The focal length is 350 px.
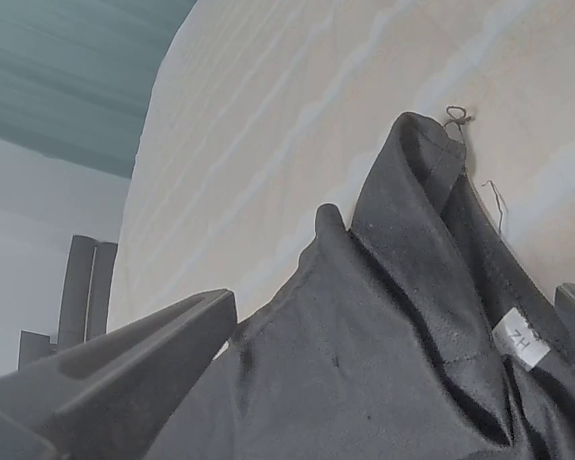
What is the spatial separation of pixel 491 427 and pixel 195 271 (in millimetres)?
332

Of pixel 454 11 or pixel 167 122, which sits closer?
pixel 454 11

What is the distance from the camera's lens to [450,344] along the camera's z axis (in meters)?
0.12

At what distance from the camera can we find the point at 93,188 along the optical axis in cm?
240.1

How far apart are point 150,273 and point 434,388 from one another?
52.0 centimetres

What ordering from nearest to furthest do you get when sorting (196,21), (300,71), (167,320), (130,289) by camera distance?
(167,320)
(300,71)
(130,289)
(196,21)

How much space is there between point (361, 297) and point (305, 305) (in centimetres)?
5.3

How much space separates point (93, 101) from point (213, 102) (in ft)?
6.08

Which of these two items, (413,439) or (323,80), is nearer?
(413,439)

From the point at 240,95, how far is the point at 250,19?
153 mm

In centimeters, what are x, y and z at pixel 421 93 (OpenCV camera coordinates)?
(6.7, -6.8, 15.9)

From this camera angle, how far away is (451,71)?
14.3cm

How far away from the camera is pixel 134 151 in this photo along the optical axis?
2.32 meters

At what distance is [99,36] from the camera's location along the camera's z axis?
1.54 metres

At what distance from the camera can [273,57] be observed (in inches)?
13.19

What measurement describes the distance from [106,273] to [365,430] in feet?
7.76

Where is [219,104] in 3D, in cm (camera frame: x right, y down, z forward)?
(-9.6, -16.1, 45.2)

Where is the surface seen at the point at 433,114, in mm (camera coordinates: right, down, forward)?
(70, -53, 151)

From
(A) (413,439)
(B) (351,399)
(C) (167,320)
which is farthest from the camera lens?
(B) (351,399)

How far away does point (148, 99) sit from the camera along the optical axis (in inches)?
76.76

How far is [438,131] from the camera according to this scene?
12.8cm

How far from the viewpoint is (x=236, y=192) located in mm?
335

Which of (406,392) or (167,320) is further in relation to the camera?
(406,392)
